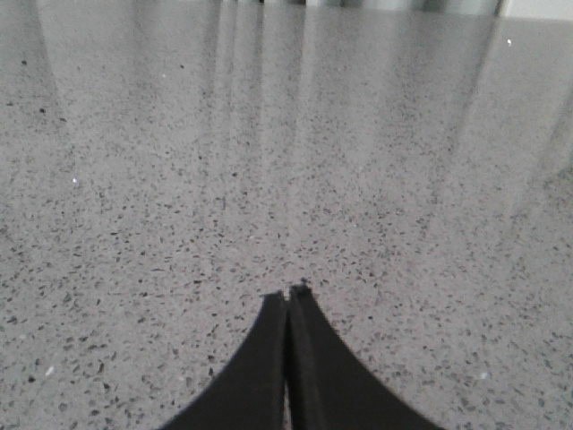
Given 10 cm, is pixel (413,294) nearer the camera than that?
No.
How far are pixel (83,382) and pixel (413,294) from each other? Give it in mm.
~132 mm.
